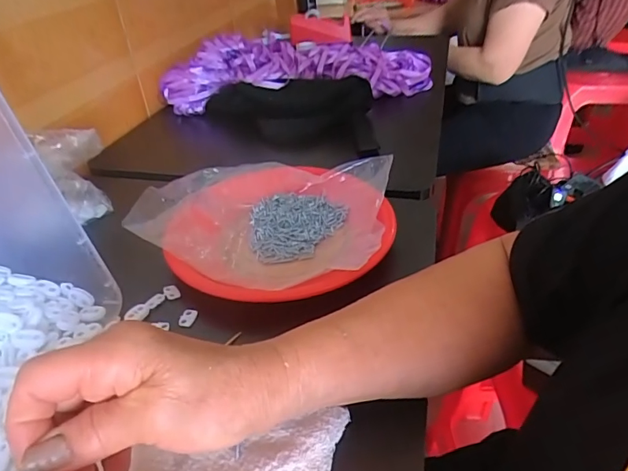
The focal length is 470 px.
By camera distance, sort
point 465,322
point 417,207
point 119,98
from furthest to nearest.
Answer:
point 119,98 → point 417,207 → point 465,322

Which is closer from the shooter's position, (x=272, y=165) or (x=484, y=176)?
(x=272, y=165)

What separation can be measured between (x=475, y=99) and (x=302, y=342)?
1169 millimetres

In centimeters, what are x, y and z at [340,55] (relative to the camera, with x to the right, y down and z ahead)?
(5.0, -33.3, 86.3)

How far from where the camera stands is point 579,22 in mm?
1883

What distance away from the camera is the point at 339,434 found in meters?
0.297

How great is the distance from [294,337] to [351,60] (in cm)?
70.7

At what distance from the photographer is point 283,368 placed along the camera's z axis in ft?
0.822

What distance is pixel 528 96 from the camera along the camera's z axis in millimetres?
1154

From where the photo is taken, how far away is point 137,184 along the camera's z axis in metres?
0.647

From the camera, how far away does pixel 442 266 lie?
357 millimetres

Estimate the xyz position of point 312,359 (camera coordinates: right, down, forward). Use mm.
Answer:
(-1, 69, 261)

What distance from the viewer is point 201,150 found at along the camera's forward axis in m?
0.781

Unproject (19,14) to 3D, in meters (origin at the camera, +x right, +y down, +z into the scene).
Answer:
(-0.406, -0.304, 0.642)

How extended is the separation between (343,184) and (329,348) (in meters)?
0.305

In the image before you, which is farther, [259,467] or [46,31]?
[46,31]

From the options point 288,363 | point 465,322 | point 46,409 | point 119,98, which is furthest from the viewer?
point 119,98

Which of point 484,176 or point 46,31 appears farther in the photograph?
point 484,176

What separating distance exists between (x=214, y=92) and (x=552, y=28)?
2.626 feet

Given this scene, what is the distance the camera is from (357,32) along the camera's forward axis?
1.281 metres

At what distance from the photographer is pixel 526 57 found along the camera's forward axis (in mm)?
1086

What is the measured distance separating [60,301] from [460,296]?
32.5cm

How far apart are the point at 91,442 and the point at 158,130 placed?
63.6cm
